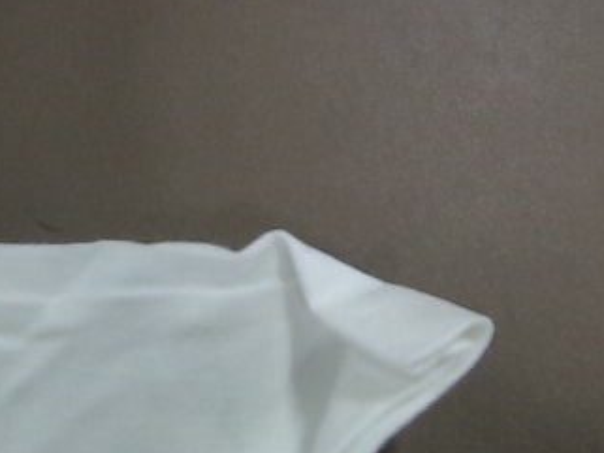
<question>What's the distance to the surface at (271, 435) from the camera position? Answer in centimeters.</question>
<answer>The surface at (271, 435) has a depth from the camera of 16.3 centimeters.</answer>
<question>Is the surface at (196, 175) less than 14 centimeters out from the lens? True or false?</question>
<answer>false</answer>
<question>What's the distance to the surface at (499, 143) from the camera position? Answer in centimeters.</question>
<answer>From where the picture was taken, the surface at (499, 143) is about 19.7 centimeters away.</answer>
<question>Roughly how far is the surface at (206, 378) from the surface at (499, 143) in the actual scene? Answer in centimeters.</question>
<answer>The actual distance between the surface at (206, 378) and the surface at (499, 143) is close to 8.5 centimeters.</answer>
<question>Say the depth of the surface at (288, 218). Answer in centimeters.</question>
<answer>The surface at (288, 218) appears at a camera distance of 18.7 centimeters.</answer>
